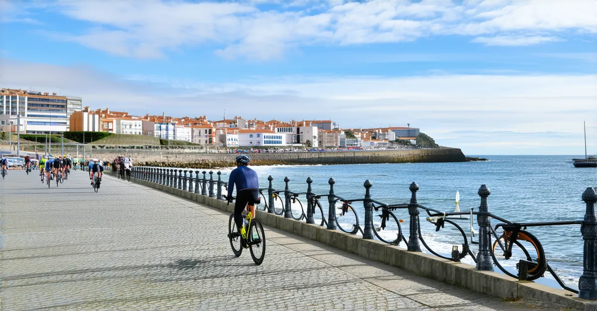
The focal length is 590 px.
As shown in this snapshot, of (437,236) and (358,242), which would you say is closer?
(358,242)

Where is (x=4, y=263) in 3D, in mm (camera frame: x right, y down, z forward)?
(-4399, 1620, 8836)

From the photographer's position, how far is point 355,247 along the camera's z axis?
9766mm

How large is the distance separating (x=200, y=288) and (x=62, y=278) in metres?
1.96

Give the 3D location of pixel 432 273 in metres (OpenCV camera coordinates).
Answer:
(1.75, 1.55, 7.75)

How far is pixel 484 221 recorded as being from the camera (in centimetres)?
699

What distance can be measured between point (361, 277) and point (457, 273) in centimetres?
124

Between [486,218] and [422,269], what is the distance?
4.49 ft

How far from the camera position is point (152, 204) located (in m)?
20.8

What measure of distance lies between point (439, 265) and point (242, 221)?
318 cm

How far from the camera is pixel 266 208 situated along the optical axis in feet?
51.6

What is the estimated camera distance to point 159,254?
959 centimetres

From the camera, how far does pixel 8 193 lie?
27.0 metres

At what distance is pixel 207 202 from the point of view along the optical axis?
20812 mm

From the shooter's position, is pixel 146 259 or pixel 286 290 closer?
pixel 286 290

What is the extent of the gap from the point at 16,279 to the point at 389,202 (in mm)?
33087

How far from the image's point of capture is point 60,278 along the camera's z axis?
25.1 ft

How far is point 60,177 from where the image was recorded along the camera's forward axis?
36594mm

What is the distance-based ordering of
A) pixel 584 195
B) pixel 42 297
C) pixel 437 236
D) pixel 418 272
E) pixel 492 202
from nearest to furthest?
pixel 584 195
pixel 42 297
pixel 418 272
pixel 437 236
pixel 492 202

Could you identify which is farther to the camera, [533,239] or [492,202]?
[492,202]

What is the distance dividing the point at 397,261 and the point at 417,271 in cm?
53

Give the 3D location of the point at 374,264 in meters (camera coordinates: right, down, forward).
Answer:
(1.14, 1.62, 8.77)

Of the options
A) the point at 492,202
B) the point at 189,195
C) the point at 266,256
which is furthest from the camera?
the point at 492,202
